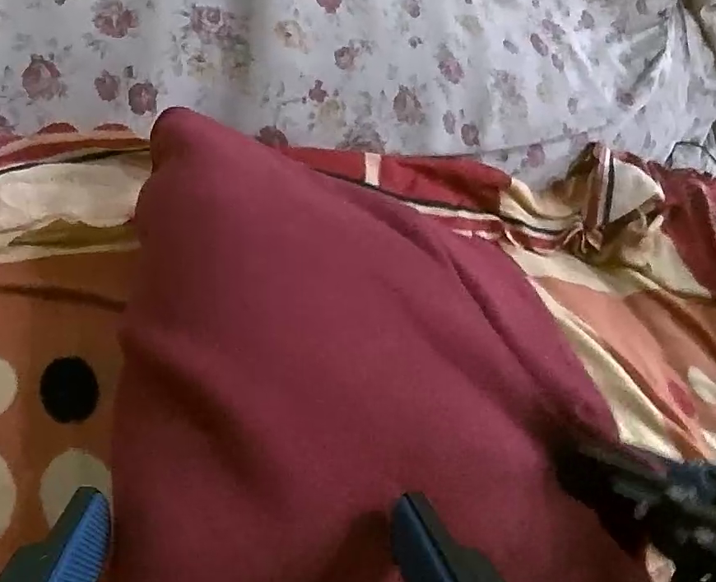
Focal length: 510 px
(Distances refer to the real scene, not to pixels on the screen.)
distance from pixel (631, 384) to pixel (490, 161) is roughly 8.9 inches
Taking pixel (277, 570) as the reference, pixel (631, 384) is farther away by 8.1 inches.
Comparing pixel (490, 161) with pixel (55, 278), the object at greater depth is pixel (490, 161).
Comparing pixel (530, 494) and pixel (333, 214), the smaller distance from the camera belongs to pixel (530, 494).
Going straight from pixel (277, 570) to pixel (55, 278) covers 7.9 inches.
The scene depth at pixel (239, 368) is 5.1 inches.
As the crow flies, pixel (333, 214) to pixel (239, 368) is 3.0 inches.
